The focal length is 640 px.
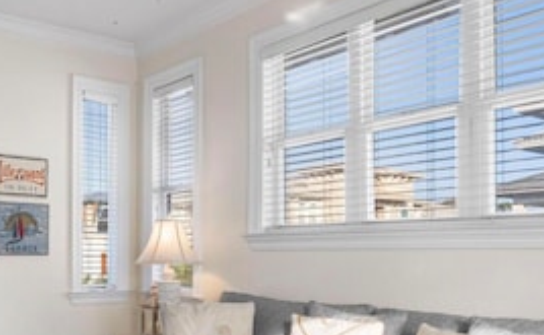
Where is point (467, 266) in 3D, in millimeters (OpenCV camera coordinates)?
(825, 439, 2919)

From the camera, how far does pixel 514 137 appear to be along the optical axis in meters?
2.90

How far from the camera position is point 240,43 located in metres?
4.13

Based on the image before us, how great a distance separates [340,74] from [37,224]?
2286 millimetres

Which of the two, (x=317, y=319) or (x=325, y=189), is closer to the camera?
(x=317, y=319)

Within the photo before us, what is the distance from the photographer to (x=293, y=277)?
3.66m

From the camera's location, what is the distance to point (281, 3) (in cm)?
389

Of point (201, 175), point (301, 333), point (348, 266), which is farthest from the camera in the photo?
point (201, 175)

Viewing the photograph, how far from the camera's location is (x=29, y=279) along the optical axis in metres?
4.21

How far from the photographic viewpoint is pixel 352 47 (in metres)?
3.53

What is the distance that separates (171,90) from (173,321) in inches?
79.7

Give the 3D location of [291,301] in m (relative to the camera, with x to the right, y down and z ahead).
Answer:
(0.09, 0.74, 3.53)

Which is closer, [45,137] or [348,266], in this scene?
[348,266]

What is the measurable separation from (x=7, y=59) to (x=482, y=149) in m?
3.07

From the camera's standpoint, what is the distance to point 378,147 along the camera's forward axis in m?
3.39

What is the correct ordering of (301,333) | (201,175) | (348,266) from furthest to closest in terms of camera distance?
(201,175) > (348,266) > (301,333)

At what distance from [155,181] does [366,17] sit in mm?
2050

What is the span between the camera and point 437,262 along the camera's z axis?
3.02m

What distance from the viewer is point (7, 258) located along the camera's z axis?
411 cm

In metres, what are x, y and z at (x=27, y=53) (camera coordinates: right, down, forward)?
(-1.73, -0.80, 4.35)

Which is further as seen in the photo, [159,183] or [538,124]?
[159,183]

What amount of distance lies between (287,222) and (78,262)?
1.70 metres

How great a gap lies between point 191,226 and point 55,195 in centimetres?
102
